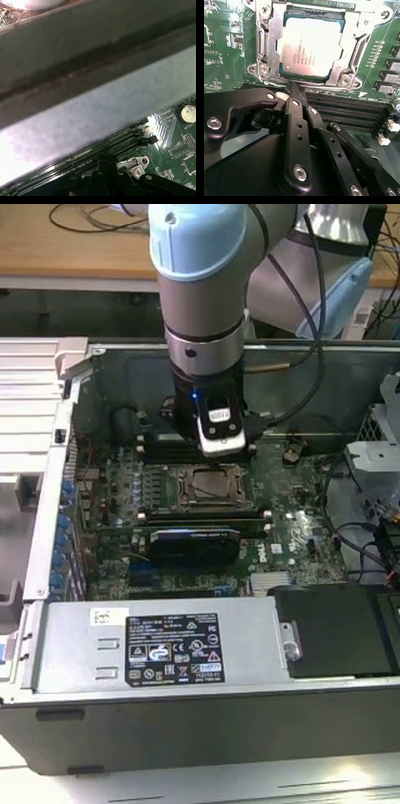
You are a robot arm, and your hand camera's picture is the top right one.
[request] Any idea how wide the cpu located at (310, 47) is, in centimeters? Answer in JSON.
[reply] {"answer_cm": 5}
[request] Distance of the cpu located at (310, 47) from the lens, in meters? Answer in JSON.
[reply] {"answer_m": 0.13}
